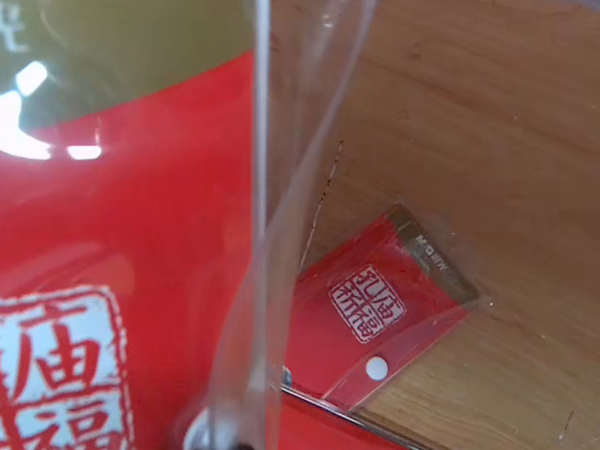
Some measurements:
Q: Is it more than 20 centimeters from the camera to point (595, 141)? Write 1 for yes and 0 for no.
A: 1
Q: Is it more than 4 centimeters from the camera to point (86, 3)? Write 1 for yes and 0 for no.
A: 1
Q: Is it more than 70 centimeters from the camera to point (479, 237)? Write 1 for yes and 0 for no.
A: 0
